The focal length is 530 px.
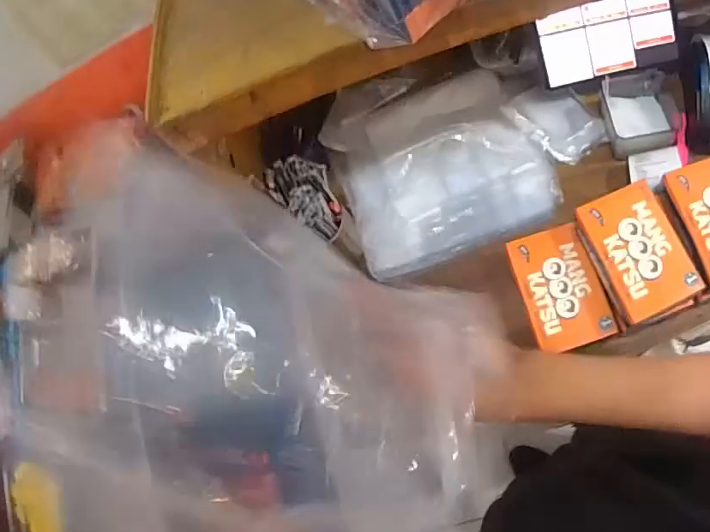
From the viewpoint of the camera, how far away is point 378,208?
869 mm

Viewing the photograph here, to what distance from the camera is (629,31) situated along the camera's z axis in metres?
0.694

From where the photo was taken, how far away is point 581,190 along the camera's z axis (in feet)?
2.527

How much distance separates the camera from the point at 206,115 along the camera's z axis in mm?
550

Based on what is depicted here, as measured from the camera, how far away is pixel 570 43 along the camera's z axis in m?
0.732

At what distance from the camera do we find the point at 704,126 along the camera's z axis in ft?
2.174

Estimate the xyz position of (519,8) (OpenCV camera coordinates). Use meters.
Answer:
(0.164, -0.270, 0.485)

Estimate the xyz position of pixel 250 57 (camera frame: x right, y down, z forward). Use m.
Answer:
(-0.124, -0.216, 0.535)

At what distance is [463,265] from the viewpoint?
2.646 ft

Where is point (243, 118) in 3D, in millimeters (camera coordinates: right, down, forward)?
(-131, -158, 570)

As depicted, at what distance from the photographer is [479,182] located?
81.6cm

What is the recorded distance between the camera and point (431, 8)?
44.0 centimetres
